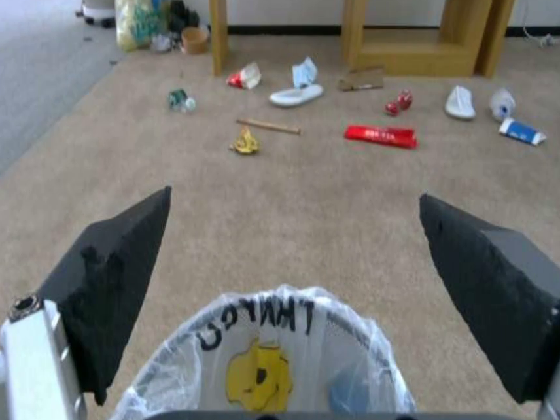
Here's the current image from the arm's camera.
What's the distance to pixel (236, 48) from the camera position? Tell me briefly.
Somewhere near 1.84m.

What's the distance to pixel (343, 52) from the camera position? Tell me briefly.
Somewhere near 1.78m.

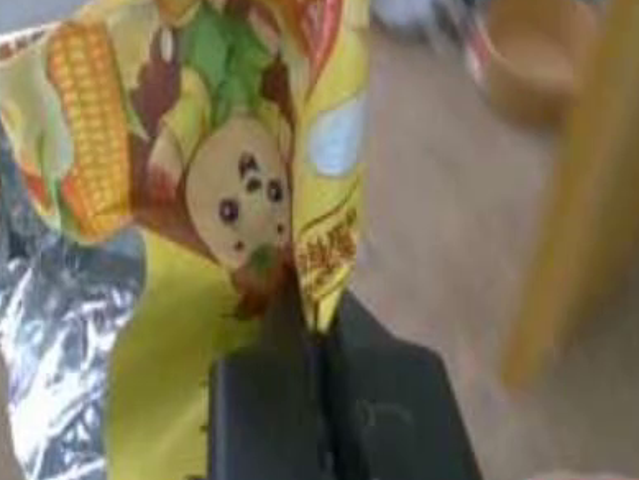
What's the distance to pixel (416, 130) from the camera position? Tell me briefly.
Somewhere near 0.88m.

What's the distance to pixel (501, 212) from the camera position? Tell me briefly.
Somewhere near 0.81m.

